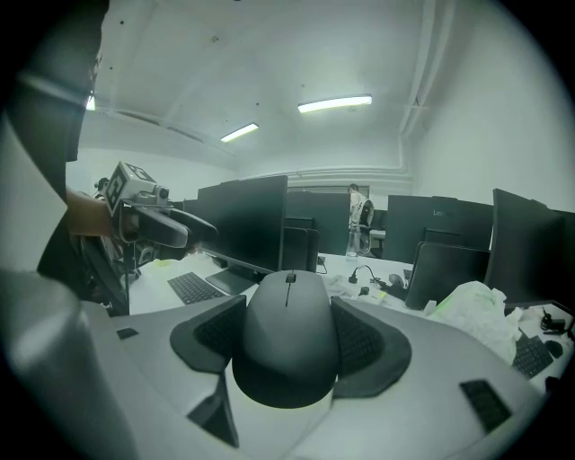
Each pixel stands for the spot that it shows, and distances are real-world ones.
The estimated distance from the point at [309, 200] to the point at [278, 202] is 33.2 centimetres.
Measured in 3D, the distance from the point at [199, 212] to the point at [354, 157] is 326.6 centimetres.
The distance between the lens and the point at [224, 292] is 48.5 centimetres.
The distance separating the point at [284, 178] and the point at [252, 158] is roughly 443.1 centimetres.
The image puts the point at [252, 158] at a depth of 405.7 centimetres.
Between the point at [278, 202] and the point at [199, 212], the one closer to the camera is the point at [278, 202].
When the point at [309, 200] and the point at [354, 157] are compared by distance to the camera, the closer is the point at [309, 200].
